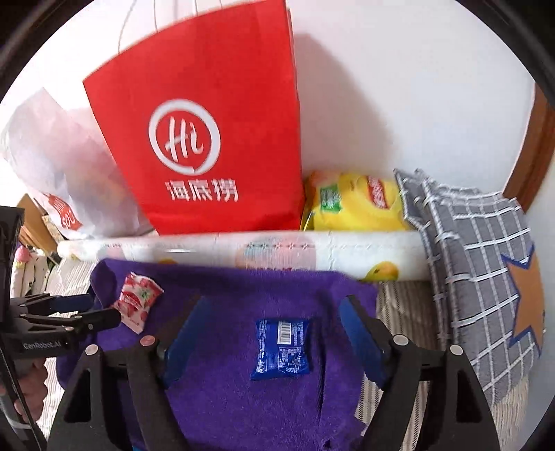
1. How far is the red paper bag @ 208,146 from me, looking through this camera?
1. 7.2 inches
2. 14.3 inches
1
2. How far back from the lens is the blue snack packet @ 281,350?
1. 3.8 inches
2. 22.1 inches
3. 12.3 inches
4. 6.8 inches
4
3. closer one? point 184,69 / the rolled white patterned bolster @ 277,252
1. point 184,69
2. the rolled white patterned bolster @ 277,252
1
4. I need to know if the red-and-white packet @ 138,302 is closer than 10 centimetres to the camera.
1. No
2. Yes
1
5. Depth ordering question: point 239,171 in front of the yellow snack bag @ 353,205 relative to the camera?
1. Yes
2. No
1
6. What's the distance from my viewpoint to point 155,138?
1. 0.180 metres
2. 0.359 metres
1
